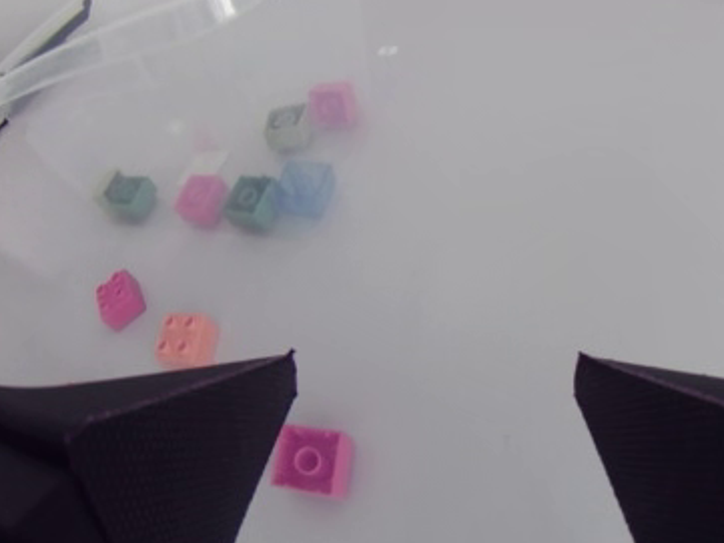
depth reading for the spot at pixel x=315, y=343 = 0.26 meters
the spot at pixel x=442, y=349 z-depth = 0.24 meters
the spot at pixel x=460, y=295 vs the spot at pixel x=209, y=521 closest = the spot at pixel x=209, y=521
